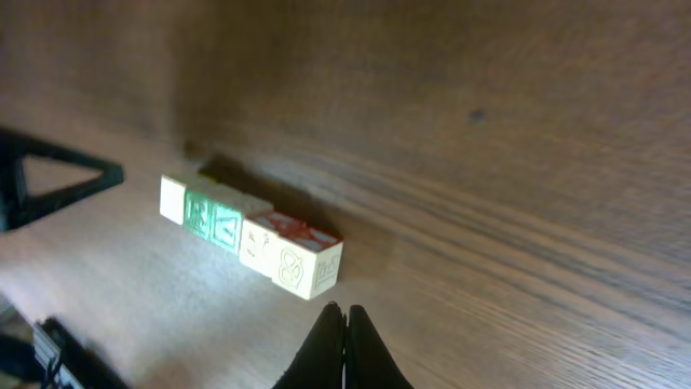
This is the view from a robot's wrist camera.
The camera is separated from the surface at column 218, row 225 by 9.3 inches.
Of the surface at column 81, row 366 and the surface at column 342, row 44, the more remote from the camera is the surface at column 81, row 366.
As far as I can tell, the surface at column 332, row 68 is 8.2 inches from the camera.
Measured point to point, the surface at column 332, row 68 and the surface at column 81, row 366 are 20.0 inches apart.
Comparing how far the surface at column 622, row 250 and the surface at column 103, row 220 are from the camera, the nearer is the surface at column 622, row 250.
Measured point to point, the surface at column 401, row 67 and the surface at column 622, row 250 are 5.2 inches apart.
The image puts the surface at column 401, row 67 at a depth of 7.3 inches.
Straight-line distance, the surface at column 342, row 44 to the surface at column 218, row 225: 5.5 inches.
